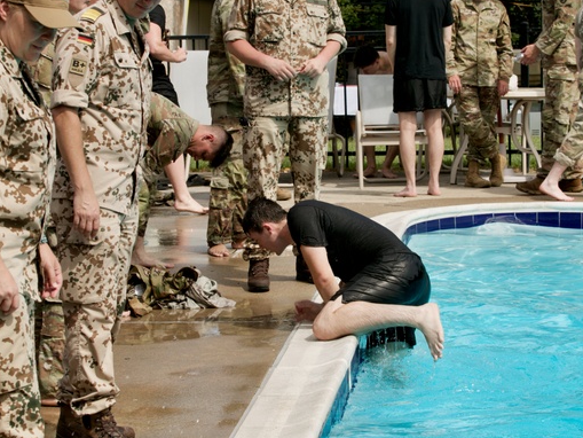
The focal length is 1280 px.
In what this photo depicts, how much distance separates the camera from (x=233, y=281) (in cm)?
829

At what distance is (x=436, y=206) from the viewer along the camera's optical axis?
35.9ft

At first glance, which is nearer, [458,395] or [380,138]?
[458,395]

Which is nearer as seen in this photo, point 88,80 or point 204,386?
point 88,80

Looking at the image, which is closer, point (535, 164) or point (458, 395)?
point (458, 395)

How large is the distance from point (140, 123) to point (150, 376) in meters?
1.54

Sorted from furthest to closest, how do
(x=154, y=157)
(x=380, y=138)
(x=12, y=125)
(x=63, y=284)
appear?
(x=380, y=138) → (x=154, y=157) → (x=63, y=284) → (x=12, y=125)

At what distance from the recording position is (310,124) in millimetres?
7846

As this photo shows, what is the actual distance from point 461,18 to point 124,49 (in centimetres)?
776

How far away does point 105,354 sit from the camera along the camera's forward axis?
16.0 ft

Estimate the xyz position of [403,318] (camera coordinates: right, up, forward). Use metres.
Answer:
(0.57, -0.50, 6.43)

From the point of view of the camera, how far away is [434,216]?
1069 cm

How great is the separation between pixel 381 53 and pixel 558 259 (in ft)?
15.9

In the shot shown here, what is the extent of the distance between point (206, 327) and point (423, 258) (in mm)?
3430

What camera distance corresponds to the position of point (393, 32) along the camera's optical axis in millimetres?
11716

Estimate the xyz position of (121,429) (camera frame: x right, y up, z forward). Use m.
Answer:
(-0.63, -0.79, 4.85)

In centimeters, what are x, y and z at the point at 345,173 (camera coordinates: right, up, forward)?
(59, 50, 1407)

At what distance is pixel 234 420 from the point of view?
17.4 feet

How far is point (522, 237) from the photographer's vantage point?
10.8m

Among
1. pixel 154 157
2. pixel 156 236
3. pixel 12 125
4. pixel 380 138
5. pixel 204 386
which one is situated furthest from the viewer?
pixel 380 138

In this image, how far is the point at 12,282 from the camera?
12.3ft

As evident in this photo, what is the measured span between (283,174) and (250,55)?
19.5 feet

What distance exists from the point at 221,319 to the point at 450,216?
13.1 ft
